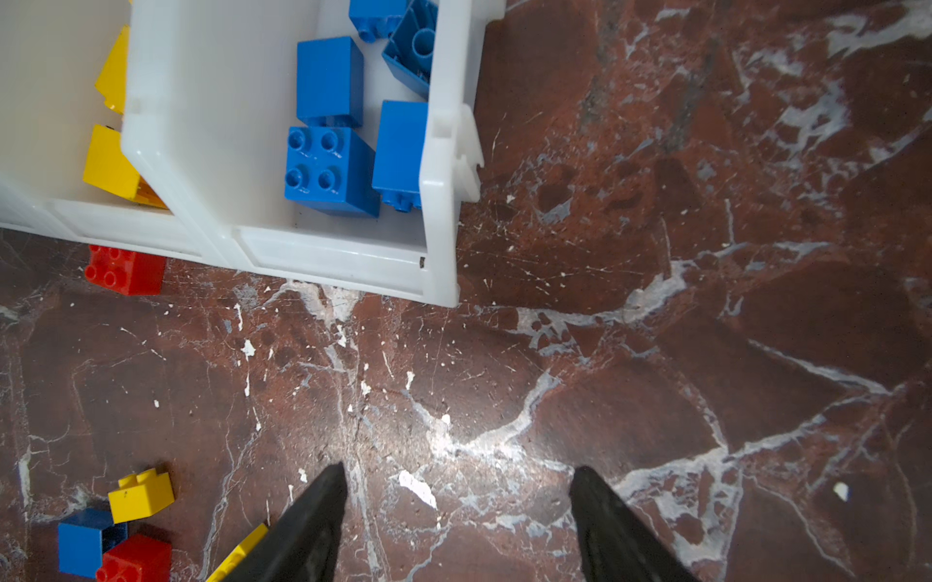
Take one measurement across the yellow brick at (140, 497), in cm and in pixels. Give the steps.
Actual span ≈ 2.7 cm
Opposite edges: (135, 474), (145, 517)
Span in pixels = √((145 - 135)² + (517 - 474)²) = 44 px
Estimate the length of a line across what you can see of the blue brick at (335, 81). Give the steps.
Actual span ≈ 3.5 cm
Opposite edges: (296, 81), (362, 82)
Span in pixels = √((362 - 296)² + (82 - 81)²) = 66 px
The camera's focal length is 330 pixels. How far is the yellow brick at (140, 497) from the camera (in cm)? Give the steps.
Distance = focal length · actual span / span in pixels = 330 · 2.7 / 44 = 20.3 cm
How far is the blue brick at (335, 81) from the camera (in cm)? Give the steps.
Distance = focal length · actual span / span in pixels = 330 · 3.5 / 66 = 17.5 cm
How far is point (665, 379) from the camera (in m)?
0.163
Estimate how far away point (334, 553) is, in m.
0.086
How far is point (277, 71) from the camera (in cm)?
16.8
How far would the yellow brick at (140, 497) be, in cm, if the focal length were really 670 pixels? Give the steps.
Distance = focal length · actual span / span in pixels = 670 · 2.7 / 44 = 41.1 cm
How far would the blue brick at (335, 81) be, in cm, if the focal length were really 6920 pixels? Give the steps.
Distance = focal length · actual span / span in pixels = 6920 · 3.5 / 66 = 367.0 cm
